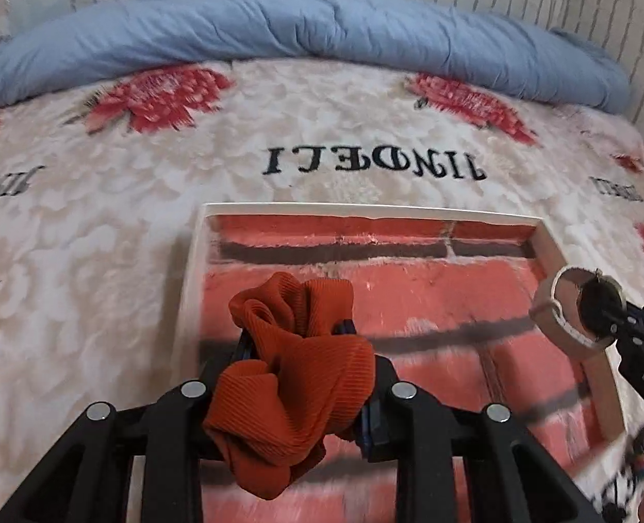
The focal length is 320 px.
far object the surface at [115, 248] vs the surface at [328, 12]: the surface at [328, 12]
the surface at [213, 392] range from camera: 7.8 centimetres
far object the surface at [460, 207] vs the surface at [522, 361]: the surface at [460, 207]
